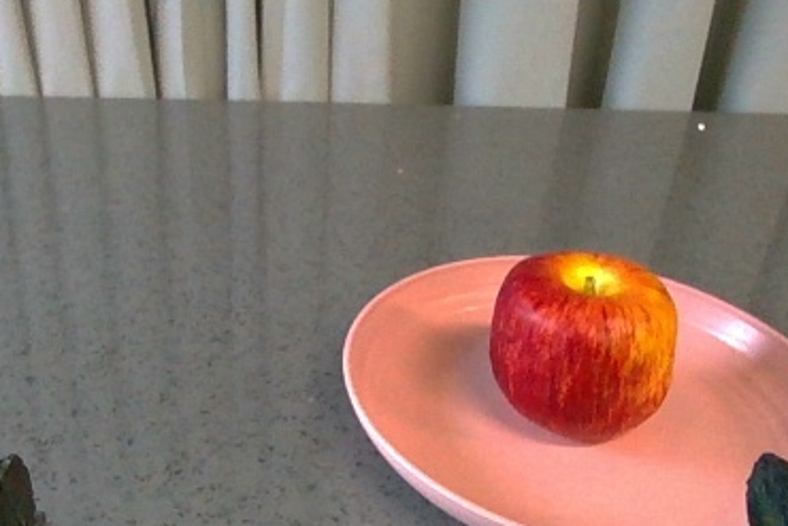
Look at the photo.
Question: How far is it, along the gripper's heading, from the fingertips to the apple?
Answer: about 18.1cm

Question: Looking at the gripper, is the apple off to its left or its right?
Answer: right

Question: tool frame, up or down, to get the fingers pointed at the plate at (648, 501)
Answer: down

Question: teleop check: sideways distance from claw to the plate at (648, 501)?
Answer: right: 11.9cm

